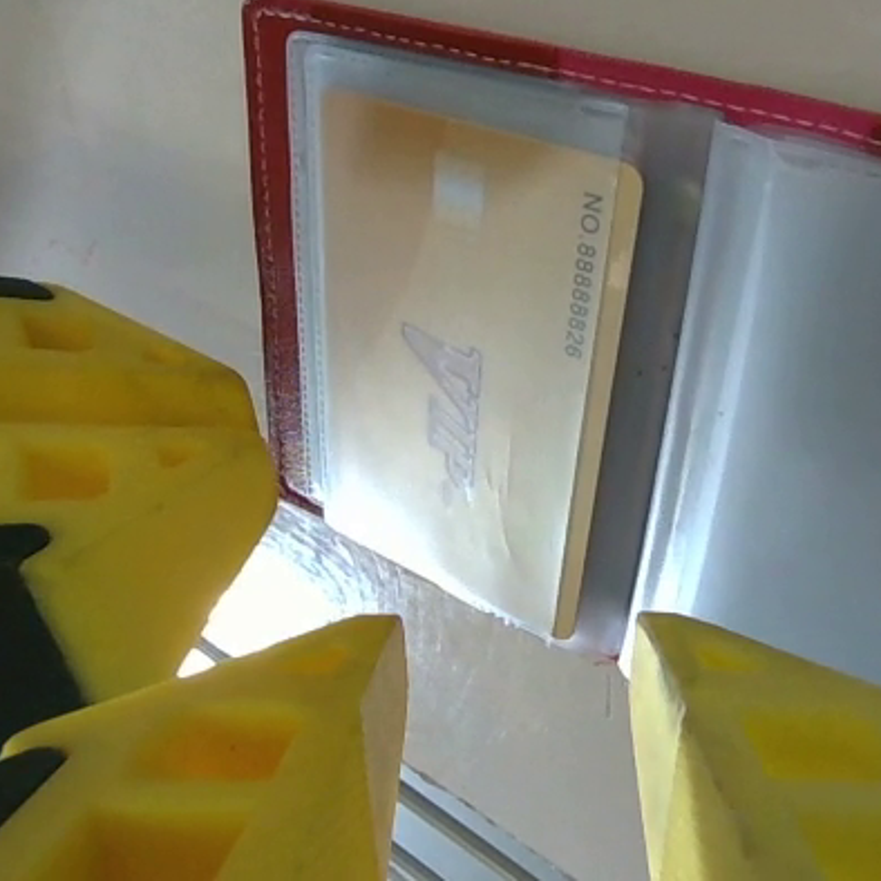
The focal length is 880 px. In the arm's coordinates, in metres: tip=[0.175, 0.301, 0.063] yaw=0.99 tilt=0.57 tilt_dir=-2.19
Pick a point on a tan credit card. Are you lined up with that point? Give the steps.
Tan credit card: pixel (475, 242)
Where the gripper would land: (679, 475)
Error right in the image ~ -0.032 m
Error up in the image ~ 0.030 m
Image right, in the arm's axes = (cos(yaw), sin(yaw)) = (cos(0.99), sin(0.99)) = (0.549, 0.836)
Image up, in the arm's axes = (-sin(yaw), cos(yaw)) = (-0.836, 0.549)
Move = error right * image right + error up * image up = -0.032 * (0.549, 0.836) + 0.030 * (-0.836, 0.549) = (-0.043, -0.010) m
Goal = tip + move = (0.175, 0.301) + (-0.043, -0.010) = (0.132, 0.291) m
Distance to move = sqrt((-0.043)**2 + (-0.010)**2) = 0.044 m
Lined up (within 0.02 m)? 0.044 >= 0.02, so no
